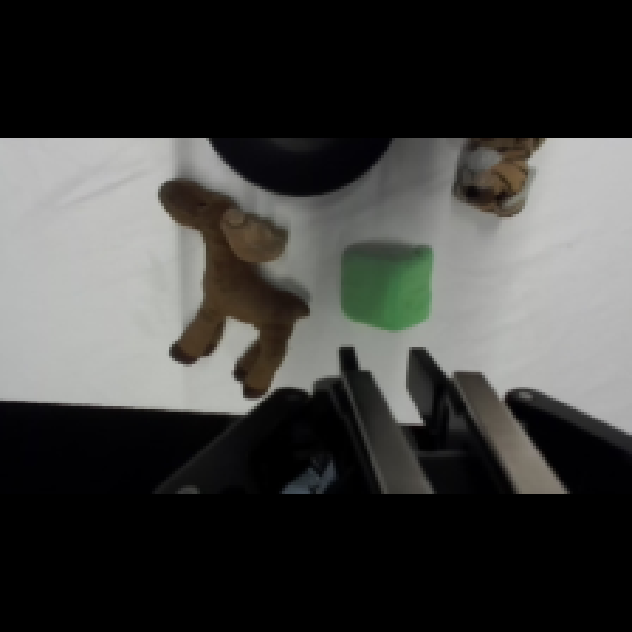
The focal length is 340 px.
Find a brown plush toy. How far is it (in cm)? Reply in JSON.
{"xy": [497, 176], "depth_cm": 30.4}
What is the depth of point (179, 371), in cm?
42.3
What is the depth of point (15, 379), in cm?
42.3
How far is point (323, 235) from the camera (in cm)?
37.0
